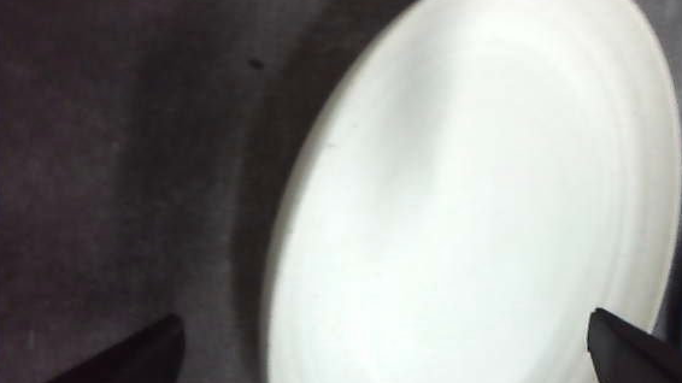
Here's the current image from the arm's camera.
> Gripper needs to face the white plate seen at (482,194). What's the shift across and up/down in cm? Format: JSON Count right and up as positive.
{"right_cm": 3.4, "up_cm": 0.1}
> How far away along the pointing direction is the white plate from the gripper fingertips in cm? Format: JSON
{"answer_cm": 8.4}
